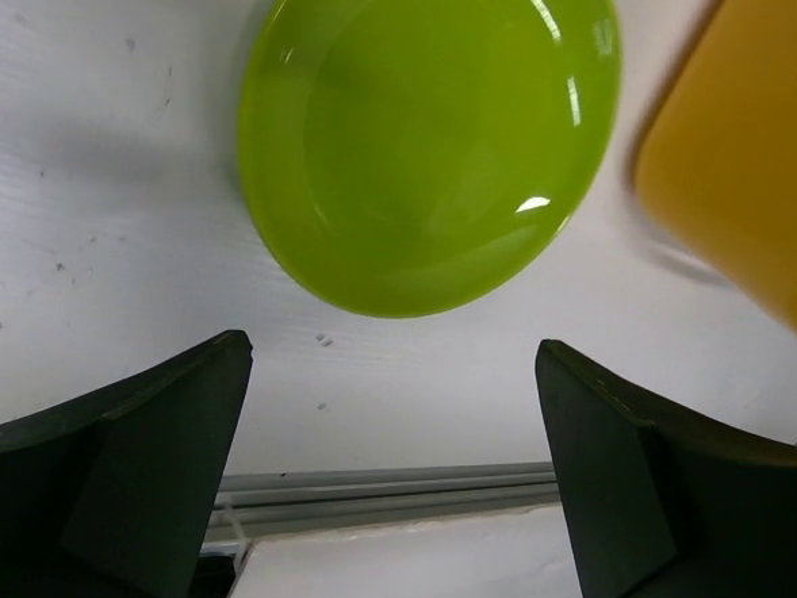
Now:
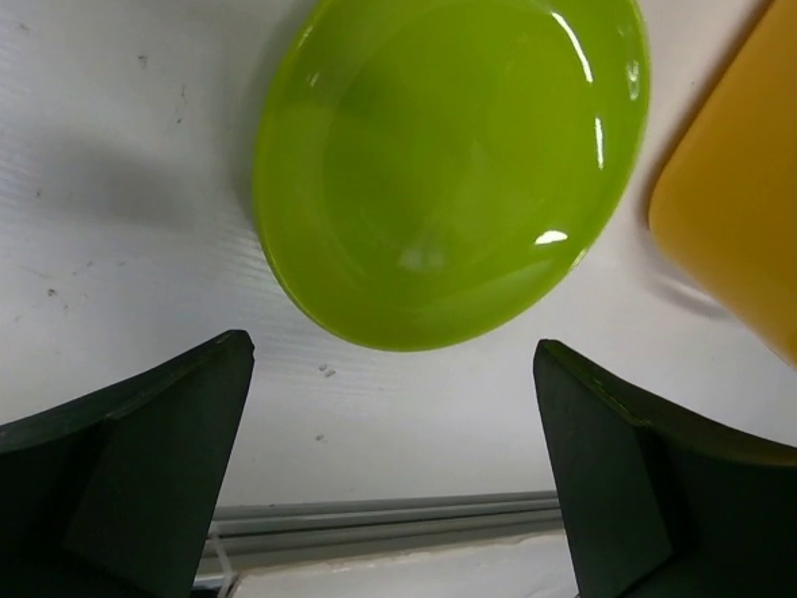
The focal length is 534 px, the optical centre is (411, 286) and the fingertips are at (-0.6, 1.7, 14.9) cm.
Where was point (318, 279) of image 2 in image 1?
[309, 249]
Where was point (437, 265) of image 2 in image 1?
[425, 234]
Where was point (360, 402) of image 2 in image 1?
[360, 371]
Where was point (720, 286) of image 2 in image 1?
[713, 252]
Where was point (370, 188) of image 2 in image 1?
[353, 159]
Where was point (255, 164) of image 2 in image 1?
[239, 139]
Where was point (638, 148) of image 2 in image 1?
[614, 109]
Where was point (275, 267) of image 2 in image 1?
[267, 241]
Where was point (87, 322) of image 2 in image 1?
[94, 295]
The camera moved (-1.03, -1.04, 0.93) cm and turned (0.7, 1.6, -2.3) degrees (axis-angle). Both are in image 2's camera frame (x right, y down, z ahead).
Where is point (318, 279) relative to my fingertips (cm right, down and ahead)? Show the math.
Same point in image 1: (309, 249)
Lens distortion: small
Corrected for the turn = (309, 249) rotated by (-0.7, -1.6, 2.3) degrees = (295, 251)
Disparity in y = 251 - 279 = -28 px
Pixels from centre = 251 - 286 = -35 px
Depth = (focal length * move down - pixels from centre * move ahead) / disparity = (534 * (-1.04) - (-35) * 0.93) / (-28) = (-555.36 - (-32.55)) / (-28) = -522.81 / (-28) = 18.7 cm
Right of the camera = (x - centre x) * depth / focal length = (318 - 411) * 18.7 / 534 = -3.3 cm
Down from the camera = (y - centre y) * depth / focal length = (279 - 286) * 18.7 / 534 = -0.2 cm
From the fingertips = (right, down, depth) - fingertips = (-3.3, -0.2, 18.7) - (-0.6, 1.7, 14.9) = (-2.7, -1.9, 3.8) cm
Between the fingers? no
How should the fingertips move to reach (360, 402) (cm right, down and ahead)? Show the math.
Same point in image 1: (360, 371)
Lens distortion: small
Corrected for the turn = (360, 371) rotated by (-0.7, -1.6, 2.3) degrees = (341, 376)
Disparity in y = 376 - 402 = -26 px
Pixels from centre = 376 - 286 = 90 px
Depth = (focal length * move down - pixels from centre * move ahead) / disparity = (534 * (-1.04) - 90 * 0.93) / (-26) = (-555.36 - 83.7) / (-26) = -639.06 / (-26) = 24.6 cm
Right of the camera = (x - centre x) * depth / focal length = (360 - 411) * 24.6 / 534 = -2.3 cm
Down from the camera = (y - centre y) * depth / focal length = (402 - 286) * 24.6 / 534 = 5.3 cm
From the fingertips = (right, down, depth) - fingertips = (-2.3, 5.3, 24.6) - (-0.6, 1.7, 14.9) = (-1.7, 3.6, 9.7) cm
Between the fingers? no
